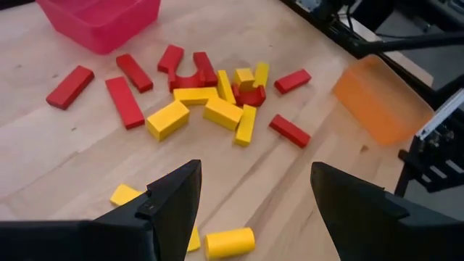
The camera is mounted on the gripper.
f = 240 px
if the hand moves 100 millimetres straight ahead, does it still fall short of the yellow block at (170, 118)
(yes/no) Yes
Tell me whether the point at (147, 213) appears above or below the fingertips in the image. Below
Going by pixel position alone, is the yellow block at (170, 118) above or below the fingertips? Above
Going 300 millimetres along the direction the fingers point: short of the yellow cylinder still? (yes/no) No
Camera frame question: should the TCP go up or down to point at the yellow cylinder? Down
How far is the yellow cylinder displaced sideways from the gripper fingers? Left 15 millimetres
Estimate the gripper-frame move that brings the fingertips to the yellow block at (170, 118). Left 107 millimetres, down 45 millimetres, forward 241 millimetres
